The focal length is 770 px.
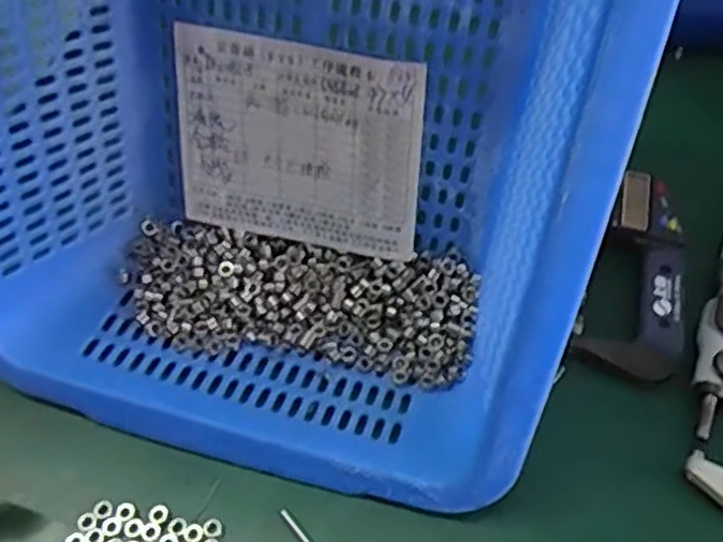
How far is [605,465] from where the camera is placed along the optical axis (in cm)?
30.7

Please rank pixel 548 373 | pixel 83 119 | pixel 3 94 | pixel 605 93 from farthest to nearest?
pixel 83 119, pixel 3 94, pixel 548 373, pixel 605 93

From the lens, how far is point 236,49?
316mm

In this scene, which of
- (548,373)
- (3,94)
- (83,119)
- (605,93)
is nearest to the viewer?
(605,93)

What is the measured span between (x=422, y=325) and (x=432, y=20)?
126 millimetres

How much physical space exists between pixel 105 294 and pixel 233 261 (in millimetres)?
59

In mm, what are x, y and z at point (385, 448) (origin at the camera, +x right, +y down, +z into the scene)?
(10, 71, 302)

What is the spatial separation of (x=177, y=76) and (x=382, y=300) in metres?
0.130

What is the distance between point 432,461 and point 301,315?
3.62 inches

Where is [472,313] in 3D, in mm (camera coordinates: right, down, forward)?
(48, 19, 331)

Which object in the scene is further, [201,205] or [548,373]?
[201,205]

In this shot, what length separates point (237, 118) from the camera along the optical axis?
331 millimetres

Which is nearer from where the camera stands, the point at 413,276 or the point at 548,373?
the point at 548,373

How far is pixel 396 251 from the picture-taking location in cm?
34.0

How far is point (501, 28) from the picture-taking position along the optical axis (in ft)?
0.931

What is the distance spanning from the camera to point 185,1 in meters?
0.317

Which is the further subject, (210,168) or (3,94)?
(210,168)

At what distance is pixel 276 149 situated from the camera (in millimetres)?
332

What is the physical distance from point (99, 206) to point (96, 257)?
0.93 inches

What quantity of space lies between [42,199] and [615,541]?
27.1 centimetres

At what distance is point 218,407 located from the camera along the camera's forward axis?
0.315 m

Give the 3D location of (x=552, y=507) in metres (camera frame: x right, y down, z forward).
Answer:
(0.076, 0.094, 0.299)

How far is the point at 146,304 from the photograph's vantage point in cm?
34.7
